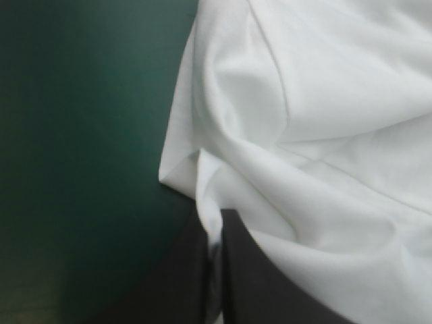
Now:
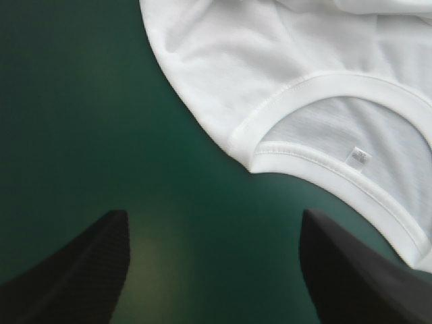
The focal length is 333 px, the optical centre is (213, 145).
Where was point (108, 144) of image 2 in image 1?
out of view
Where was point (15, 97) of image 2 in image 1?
out of view
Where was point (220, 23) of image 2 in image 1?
out of view
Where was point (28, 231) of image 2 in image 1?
out of view
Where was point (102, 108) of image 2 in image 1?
out of view
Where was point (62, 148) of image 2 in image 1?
out of view
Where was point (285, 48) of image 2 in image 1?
out of view
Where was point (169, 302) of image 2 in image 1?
out of view
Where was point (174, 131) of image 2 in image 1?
out of view
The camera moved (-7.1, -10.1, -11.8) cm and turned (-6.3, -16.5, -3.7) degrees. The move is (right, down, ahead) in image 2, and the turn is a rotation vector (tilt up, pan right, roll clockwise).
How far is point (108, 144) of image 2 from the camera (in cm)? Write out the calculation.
In image 1: out of view, so can't triangulate
Depth ≈ 30.9 cm
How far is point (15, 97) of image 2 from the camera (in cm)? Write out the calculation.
In image 1: out of view, so can't triangulate
Depth ≈ 33.5 cm
